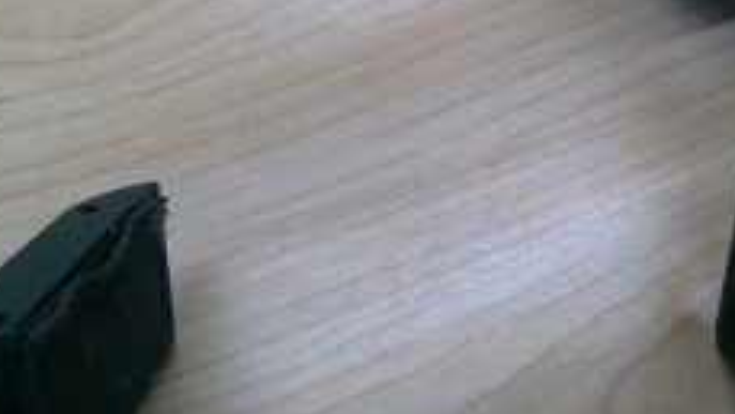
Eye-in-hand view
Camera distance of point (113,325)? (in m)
Approximately 0.076 metres.

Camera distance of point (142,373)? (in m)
Approximately 0.083 metres.

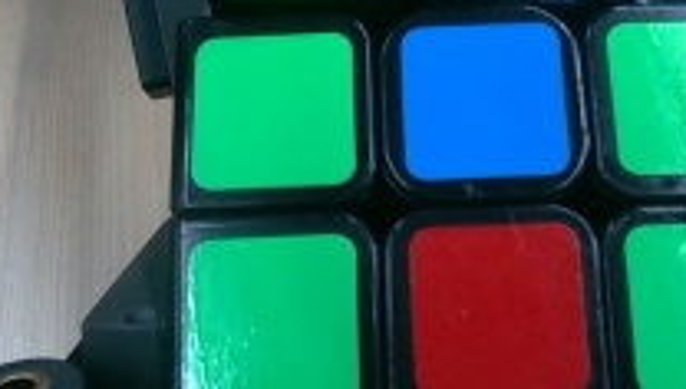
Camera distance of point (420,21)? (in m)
Approximately 0.075 metres.

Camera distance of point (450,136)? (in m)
Approximately 0.073 metres.

